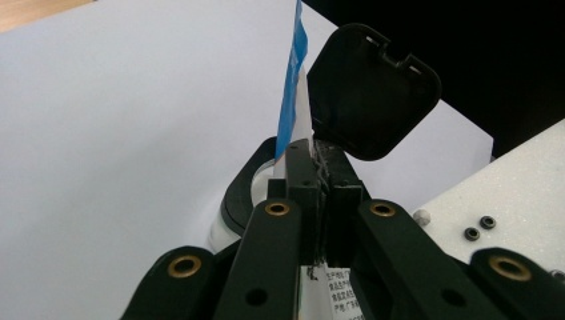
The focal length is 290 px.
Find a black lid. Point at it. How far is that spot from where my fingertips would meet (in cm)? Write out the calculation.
Where the fingertips would meet: at (308, 165), depth ~ 11.2 cm
Black lid: at (375, 94), depth ~ 17.3 cm
Ahead = object depth - fingertip depth = 17.3 - 11.2 = 6.1 cm
Right of the fingertips ~ 4.6 cm
Down from the fingertips ~ -4.2 cm
Total distance = sqrt(ahead**2 + right**2 + down**2) = sqrt(6.1**2 + 4.6**2 + (-4.2)**2) = 8.7 cm
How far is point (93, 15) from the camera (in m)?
0.311
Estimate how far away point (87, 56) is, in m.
0.280
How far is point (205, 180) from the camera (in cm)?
25.5
